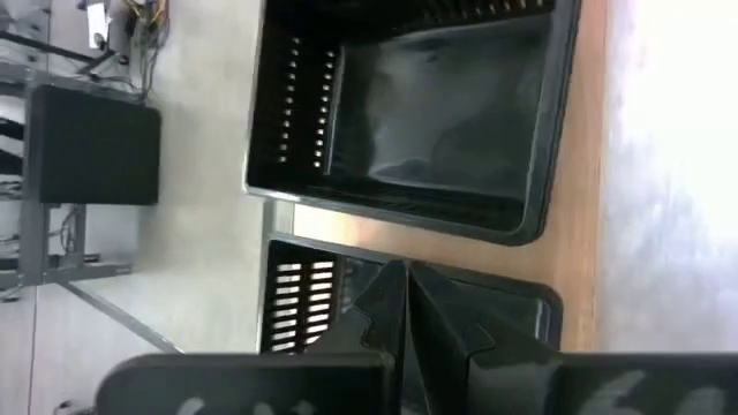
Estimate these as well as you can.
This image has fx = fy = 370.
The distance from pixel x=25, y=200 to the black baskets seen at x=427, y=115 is 2.36 metres.
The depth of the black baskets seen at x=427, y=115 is 0.21 metres.
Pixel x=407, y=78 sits 0.22 metres from the camera.
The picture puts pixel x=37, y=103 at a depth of 1.76 metres.
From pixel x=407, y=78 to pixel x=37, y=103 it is 2.28 metres.
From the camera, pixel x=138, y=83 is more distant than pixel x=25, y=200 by 0.54 metres.
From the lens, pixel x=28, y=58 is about 2.49 metres away.
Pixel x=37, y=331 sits 3.23 metres from the camera.
